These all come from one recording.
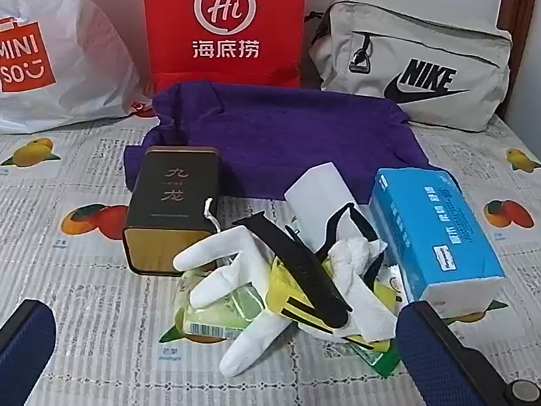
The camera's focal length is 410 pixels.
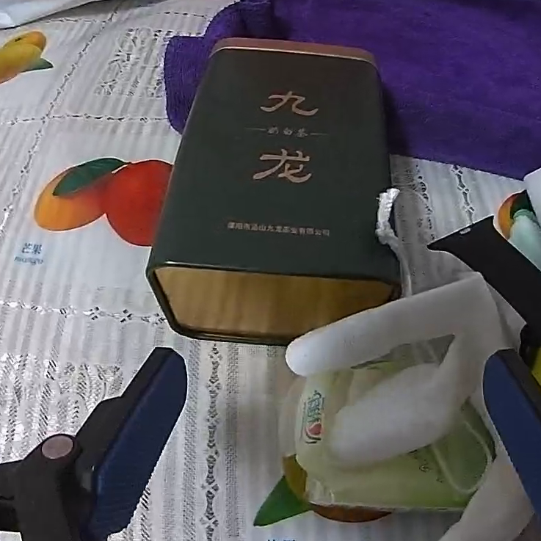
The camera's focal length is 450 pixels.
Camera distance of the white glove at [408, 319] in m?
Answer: 0.131 meters.
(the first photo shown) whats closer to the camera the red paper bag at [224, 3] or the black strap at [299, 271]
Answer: The black strap.
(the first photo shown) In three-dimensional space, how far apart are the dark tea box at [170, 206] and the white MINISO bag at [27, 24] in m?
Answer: 0.302 meters.
